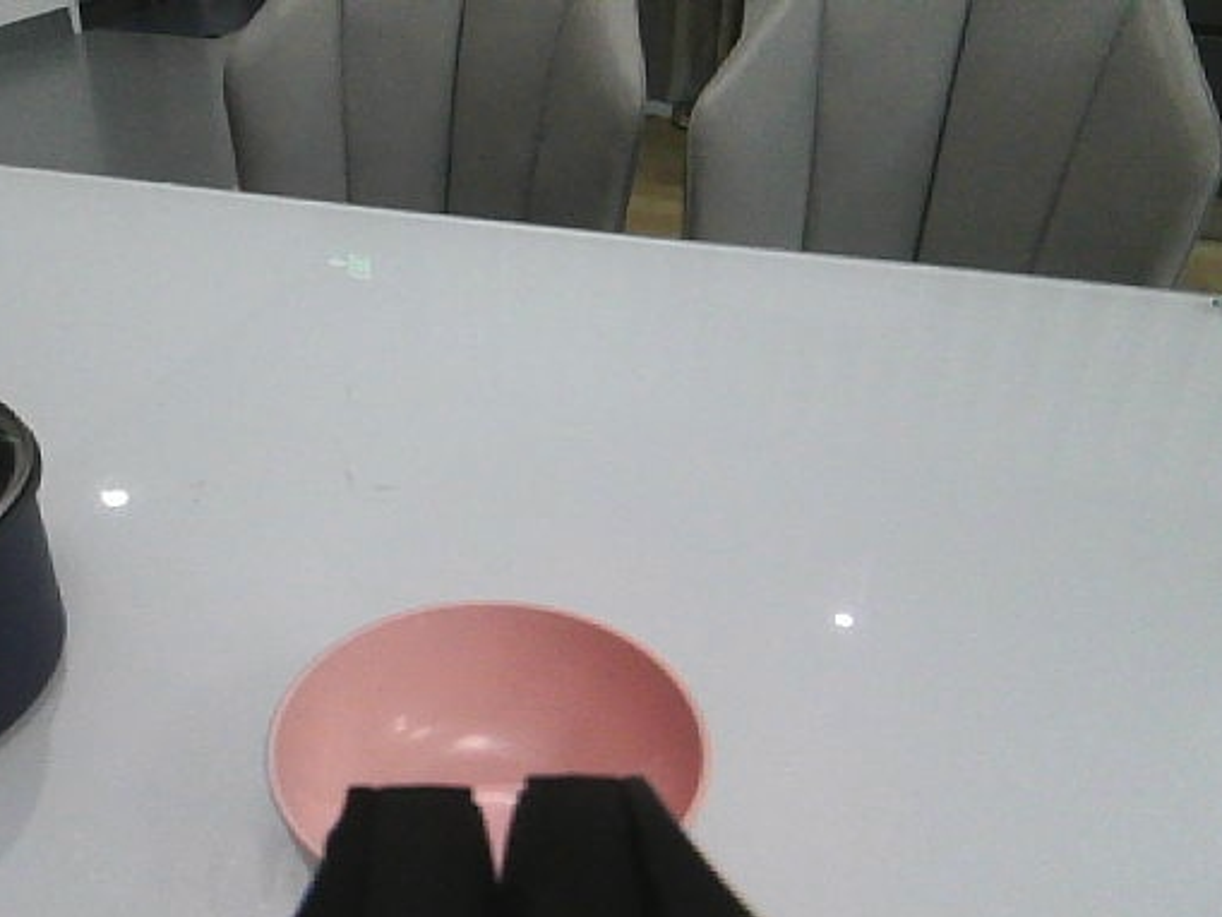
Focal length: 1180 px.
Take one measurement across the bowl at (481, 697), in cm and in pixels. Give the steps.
Actual size: about 13.0 cm
Opposite edges: (272, 732), (704, 732)
Size in pixels = 704 - 272 = 432 px
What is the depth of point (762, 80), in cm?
116.0
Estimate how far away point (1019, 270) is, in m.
1.178
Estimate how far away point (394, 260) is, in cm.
84.9
